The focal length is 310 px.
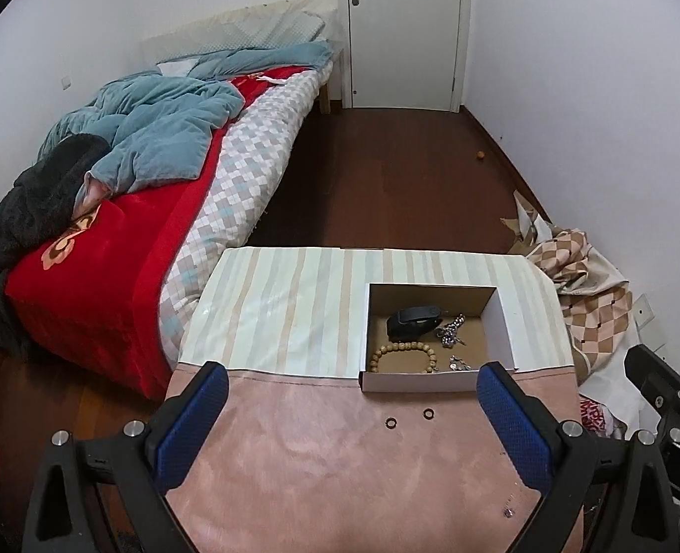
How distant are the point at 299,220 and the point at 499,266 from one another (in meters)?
0.897

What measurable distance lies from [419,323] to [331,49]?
1.850 metres

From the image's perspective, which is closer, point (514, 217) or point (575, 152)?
point (575, 152)

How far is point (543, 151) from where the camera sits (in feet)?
3.406

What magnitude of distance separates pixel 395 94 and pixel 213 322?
85.89 inches

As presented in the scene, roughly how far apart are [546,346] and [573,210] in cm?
86.1

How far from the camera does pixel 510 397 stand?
0.079 metres

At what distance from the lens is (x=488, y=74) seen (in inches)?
55.66

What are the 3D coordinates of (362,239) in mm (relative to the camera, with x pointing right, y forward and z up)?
(84, 1137, 138)

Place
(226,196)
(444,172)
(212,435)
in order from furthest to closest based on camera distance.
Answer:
(444,172) → (226,196) → (212,435)

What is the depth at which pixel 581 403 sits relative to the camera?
54.0 centimetres

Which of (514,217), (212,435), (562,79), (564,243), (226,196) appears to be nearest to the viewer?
(212,435)

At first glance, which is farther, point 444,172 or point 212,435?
point 444,172

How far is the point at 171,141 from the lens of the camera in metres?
0.600

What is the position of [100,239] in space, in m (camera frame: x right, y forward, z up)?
(-0.491, 0.479, 0.074)

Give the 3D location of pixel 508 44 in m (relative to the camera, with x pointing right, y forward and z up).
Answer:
(0.880, 1.083, 1.237)

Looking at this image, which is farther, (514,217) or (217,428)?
(514,217)

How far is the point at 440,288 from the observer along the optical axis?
14.29 inches

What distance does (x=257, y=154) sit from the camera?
2.350ft

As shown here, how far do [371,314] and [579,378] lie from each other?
0.603 m

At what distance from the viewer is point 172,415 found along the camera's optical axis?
73 millimetres

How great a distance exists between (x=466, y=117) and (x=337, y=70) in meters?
1.006

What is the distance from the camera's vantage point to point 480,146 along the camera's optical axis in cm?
164.5
